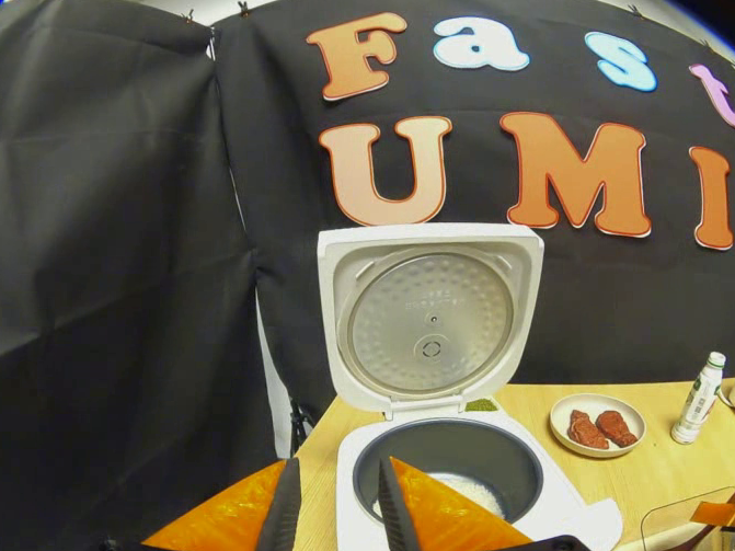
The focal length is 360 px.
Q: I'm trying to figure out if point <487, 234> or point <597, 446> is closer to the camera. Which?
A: Point <487, 234>.
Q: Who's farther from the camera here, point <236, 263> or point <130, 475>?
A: Point <236, 263>.
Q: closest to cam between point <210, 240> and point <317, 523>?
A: Point <317, 523>.
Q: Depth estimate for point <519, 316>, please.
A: Roughly 35.9 cm.
